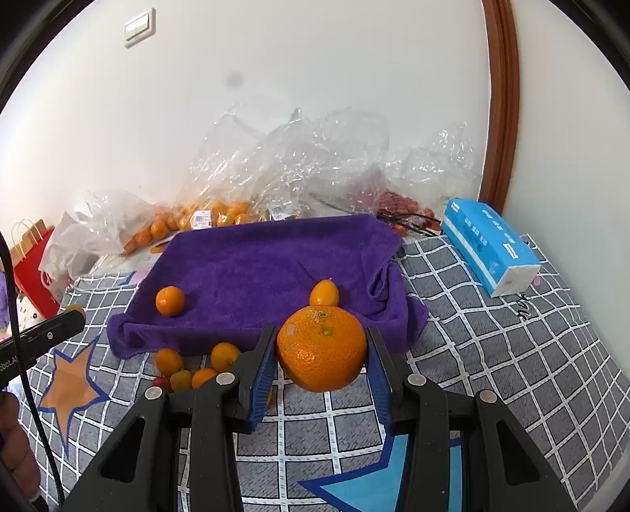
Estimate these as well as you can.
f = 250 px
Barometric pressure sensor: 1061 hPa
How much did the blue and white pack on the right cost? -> Can't tell from the photo.
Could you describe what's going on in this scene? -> A black two-fingered gripper is holding a large orange above a table covered with a grey and white checked cloth. Small orange fruits lie on and around a purple towel, with clear bags of fruit behind it and a blue and white pack to the right. A person's fingers are visible at the left edge.
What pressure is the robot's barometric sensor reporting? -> The barometric sensor is reporting 1061 hPa.
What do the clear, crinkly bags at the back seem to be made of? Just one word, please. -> Plastic
Find the distance between the big orange at (321, 348) and the spot at pixel (430, 397). I need it in meters. -> 0.046
